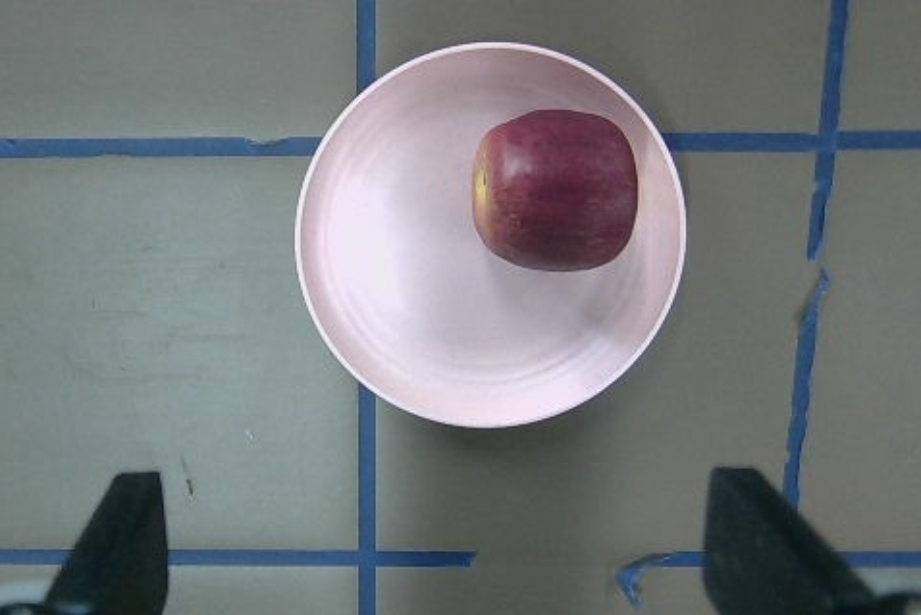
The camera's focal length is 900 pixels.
Query: width of the plate at pixel 471,340, in centimetres?
Result: Approximately 19.5 cm.
